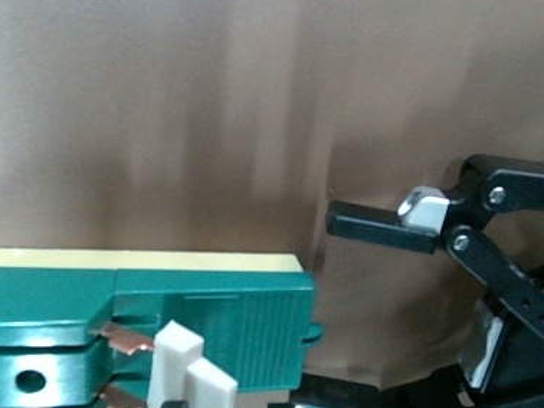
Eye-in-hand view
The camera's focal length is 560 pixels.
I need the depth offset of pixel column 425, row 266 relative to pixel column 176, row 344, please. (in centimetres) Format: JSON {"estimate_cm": 7.7}
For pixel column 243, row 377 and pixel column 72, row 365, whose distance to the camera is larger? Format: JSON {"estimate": "pixel column 243, row 377"}
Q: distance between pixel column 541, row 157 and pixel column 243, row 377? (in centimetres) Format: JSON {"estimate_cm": 14.7}
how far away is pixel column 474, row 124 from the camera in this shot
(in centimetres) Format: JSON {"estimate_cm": 21.4}
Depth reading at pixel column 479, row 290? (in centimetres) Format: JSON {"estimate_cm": 24.0}
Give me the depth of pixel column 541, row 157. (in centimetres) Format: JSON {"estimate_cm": 22.6}
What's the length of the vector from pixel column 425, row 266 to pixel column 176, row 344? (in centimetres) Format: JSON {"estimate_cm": 12.0}
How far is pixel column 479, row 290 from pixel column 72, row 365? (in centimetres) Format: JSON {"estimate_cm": 17.0}
